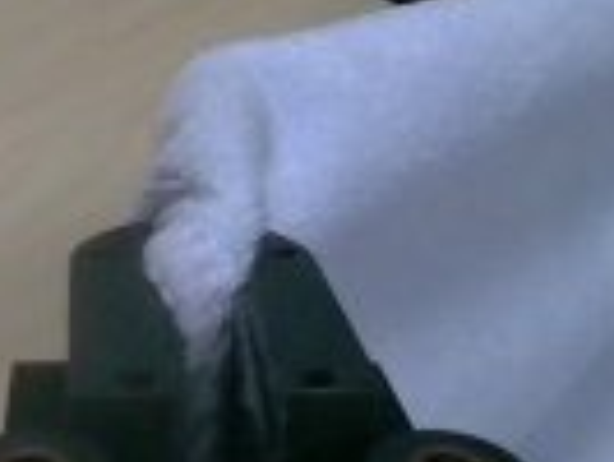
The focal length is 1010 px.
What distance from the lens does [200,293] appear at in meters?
0.10

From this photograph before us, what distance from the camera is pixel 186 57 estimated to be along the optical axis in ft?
1.49

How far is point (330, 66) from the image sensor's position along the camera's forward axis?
0.17 m

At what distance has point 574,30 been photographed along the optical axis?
0.21 m

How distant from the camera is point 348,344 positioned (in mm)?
88

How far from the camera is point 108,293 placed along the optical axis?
0.310 feet

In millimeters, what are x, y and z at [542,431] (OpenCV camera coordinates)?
(73, 65, 343)

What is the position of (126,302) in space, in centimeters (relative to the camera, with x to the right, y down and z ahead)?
(-1.7, 0.7, 9.3)

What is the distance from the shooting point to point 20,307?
0.30m

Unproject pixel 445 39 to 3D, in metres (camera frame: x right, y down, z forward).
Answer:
(0.023, -0.034, 0.187)

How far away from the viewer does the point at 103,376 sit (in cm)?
8.0

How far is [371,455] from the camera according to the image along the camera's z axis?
0.246ft
